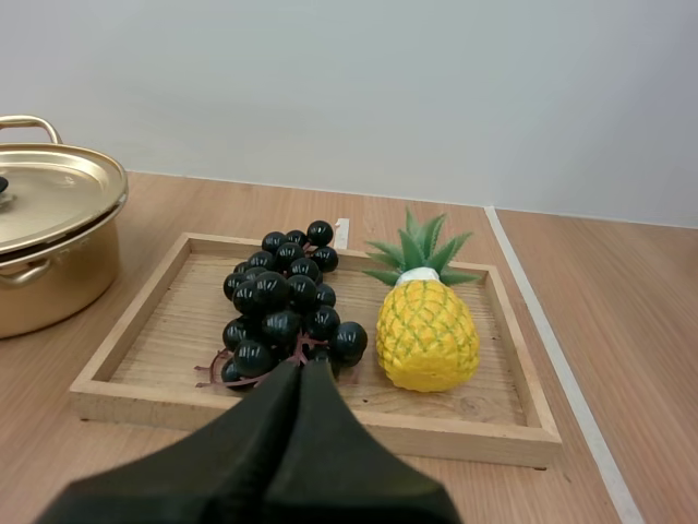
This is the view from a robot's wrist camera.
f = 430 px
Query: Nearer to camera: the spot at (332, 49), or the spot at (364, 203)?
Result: the spot at (332, 49)
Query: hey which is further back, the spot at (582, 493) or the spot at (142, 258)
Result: the spot at (142, 258)
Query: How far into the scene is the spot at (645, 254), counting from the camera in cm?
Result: 43.3 cm
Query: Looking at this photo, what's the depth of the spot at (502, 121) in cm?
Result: 43.2 cm
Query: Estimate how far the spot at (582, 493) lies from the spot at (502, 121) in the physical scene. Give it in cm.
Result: 34.1 cm
